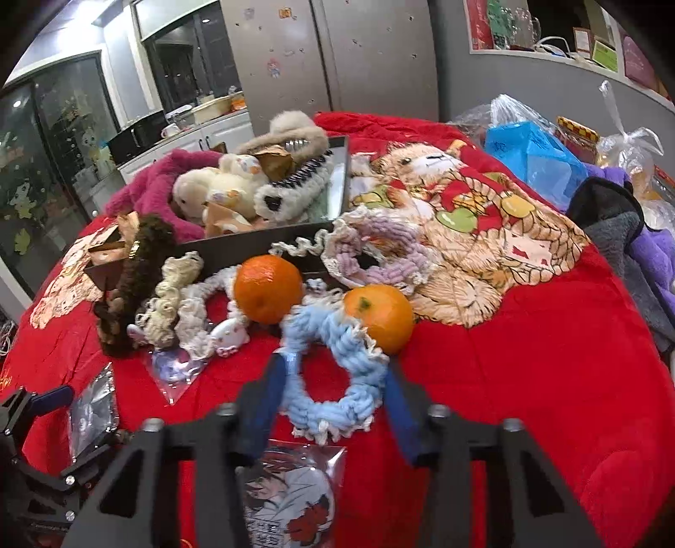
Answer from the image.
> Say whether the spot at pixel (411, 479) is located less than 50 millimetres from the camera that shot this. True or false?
false
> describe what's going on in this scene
a gripper is reaching over a table with a bright red, bear-patterned cover, with its jaws around a fluffy light blue ring. nearby are two orange citrus fruits, some fuzzy hair ties, little plastic packets and a dark box full of plush items. behind the table there's a kitchen area with a counter and big grey doors, and some plastic bags are piled up on the right.
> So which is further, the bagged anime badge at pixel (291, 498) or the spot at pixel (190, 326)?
The spot at pixel (190, 326) is deeper.
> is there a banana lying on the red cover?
no, there's no banana on it.
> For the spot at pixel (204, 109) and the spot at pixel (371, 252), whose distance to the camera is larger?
I think the spot at pixel (204, 109).
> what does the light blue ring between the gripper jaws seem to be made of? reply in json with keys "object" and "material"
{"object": "light blue ring", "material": "soft yarn or fabric"}
